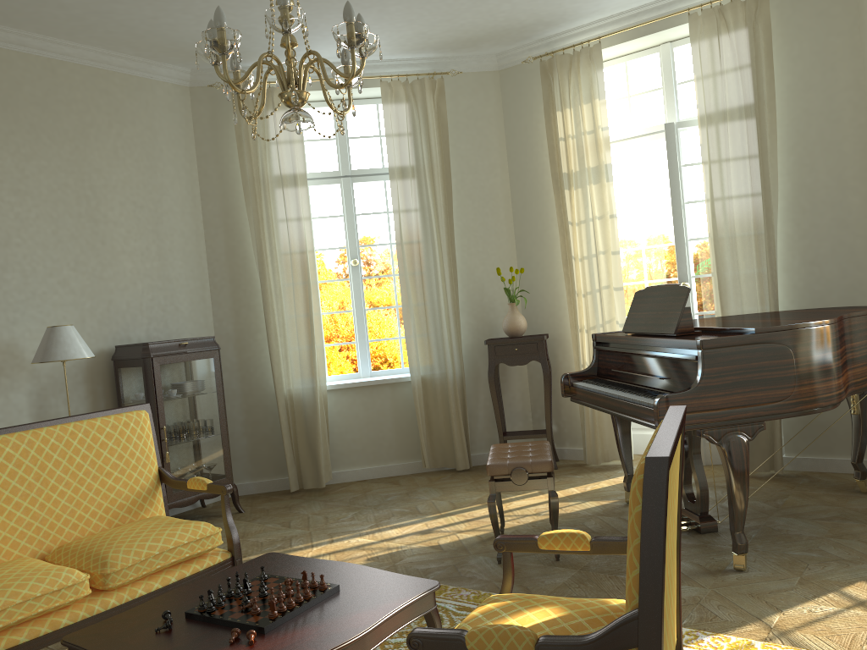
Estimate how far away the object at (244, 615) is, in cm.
251.9
